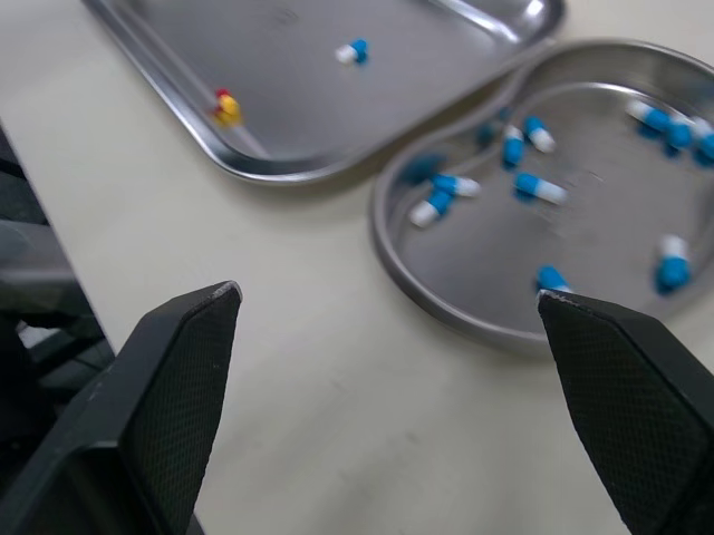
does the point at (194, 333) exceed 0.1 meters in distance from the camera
No.

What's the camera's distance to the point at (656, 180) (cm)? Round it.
Approx. 19 centimeters.

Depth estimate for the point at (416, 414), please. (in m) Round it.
Approx. 0.15 meters.

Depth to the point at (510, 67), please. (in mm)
Approx. 199 millimeters.

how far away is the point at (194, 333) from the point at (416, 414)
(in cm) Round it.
Approx. 10 centimeters.

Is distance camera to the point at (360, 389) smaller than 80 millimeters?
No.

